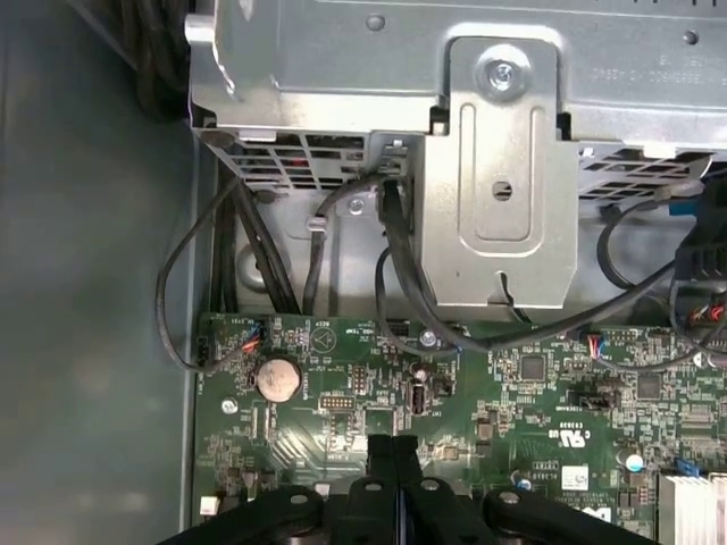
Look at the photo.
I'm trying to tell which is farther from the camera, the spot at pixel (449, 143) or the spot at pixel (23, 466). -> spot at pixel (449, 143)
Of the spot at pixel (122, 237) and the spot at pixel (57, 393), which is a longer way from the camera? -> spot at pixel (122, 237)
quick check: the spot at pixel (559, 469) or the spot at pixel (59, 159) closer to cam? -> spot at pixel (59, 159)
